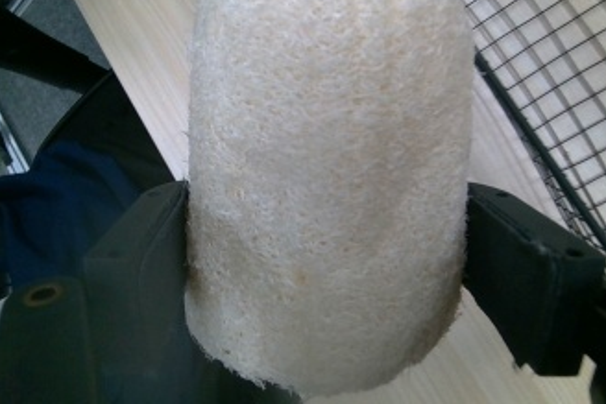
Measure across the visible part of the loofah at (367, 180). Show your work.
True span ≈ 5.5 cm
Opposite edges: (191, 178), (466, 182)
Apparent span = √((466 - 191)² + (182 - 178)²) = 275 px
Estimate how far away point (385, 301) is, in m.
0.076
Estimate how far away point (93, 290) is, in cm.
6.5
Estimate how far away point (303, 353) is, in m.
0.077
